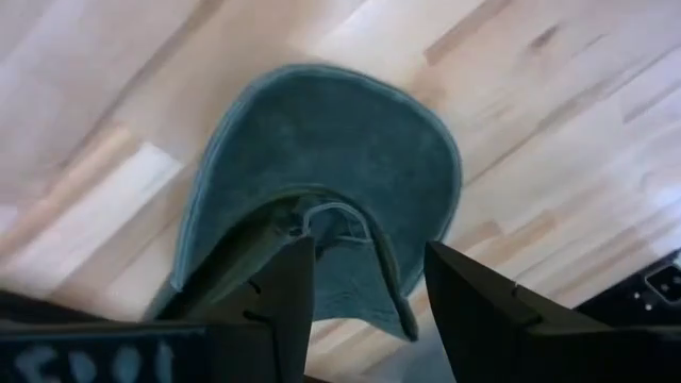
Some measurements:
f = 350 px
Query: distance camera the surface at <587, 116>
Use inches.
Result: Close to 10.6 inches.
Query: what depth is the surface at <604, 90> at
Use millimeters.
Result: Close to 257 millimeters.
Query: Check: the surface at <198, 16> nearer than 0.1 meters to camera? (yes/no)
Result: no
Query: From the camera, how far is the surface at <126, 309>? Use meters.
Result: The depth is 0.267 meters.
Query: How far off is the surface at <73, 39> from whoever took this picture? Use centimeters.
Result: Around 15.4 centimeters.
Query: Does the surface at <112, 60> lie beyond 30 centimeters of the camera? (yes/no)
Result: no
